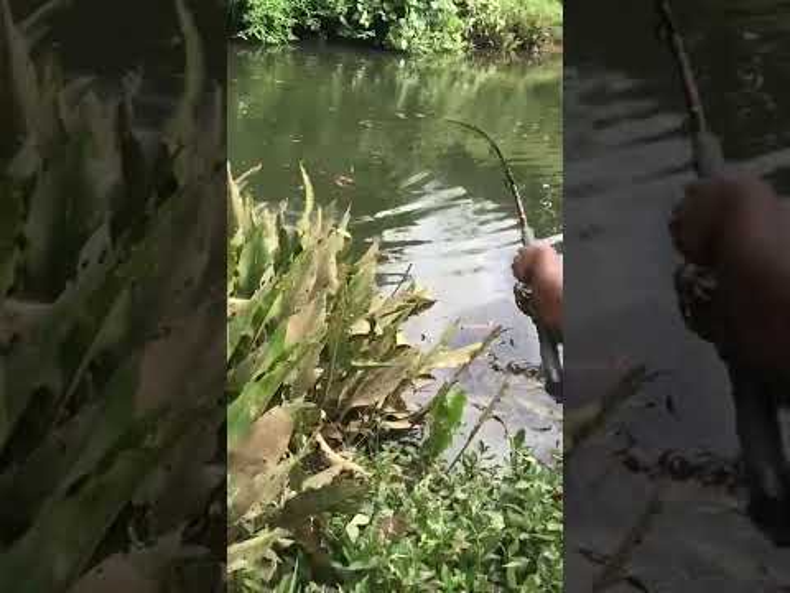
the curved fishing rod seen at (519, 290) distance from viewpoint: 3.84 metres
